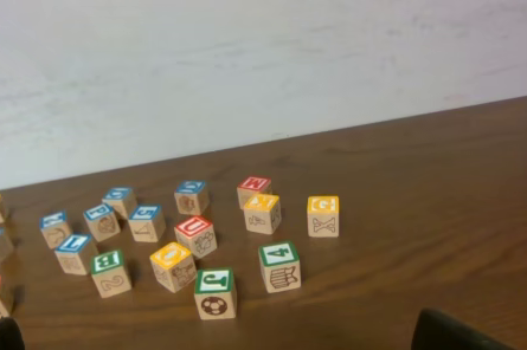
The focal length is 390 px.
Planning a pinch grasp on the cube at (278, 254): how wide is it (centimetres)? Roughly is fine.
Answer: 3
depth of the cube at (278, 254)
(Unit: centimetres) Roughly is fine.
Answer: 33
